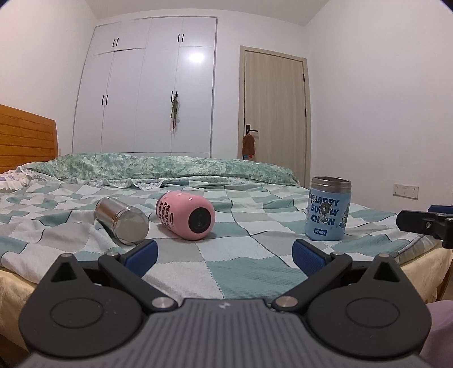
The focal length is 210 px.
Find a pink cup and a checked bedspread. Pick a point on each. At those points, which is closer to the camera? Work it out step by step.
Pink cup: at (185, 215), depth ≈ 34.0 cm
Checked bedspread: at (249, 272), depth ≈ 23.2 cm
Compare the depths: 23.2 < 34.0
Closer to the camera: checked bedspread
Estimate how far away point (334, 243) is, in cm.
31.3
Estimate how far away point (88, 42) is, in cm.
184.9
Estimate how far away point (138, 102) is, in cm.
211.3
